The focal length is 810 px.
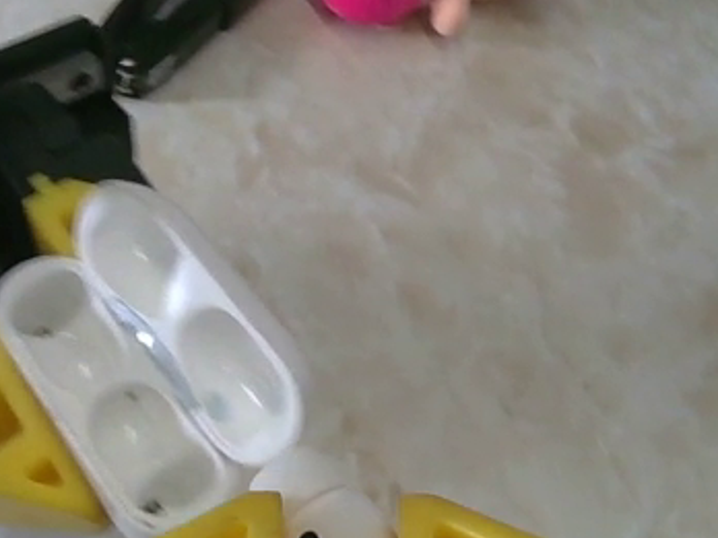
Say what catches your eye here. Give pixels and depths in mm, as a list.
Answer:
- case [168,374]: 149 mm

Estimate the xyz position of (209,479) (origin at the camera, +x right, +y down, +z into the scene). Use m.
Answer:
(-0.026, 0.037, 0.143)

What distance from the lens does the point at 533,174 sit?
47.3 centimetres

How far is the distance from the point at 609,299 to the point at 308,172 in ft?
0.574

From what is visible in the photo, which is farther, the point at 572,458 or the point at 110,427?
the point at 572,458

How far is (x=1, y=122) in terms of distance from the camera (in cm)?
17.3

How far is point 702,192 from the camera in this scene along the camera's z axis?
48.7cm

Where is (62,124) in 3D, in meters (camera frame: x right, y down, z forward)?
(-0.065, -0.032, 0.175)

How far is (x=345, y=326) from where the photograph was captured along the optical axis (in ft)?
1.306

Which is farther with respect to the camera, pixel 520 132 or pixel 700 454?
pixel 520 132

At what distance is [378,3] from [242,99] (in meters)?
0.104

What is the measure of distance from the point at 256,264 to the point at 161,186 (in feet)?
0.230

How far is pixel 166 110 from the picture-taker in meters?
0.458

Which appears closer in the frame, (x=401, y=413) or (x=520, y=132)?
(x=401, y=413)

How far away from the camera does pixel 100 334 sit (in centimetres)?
15.3

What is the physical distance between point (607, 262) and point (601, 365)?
65 millimetres

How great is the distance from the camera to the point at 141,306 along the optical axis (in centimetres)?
15.1

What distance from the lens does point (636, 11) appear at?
0.577 m
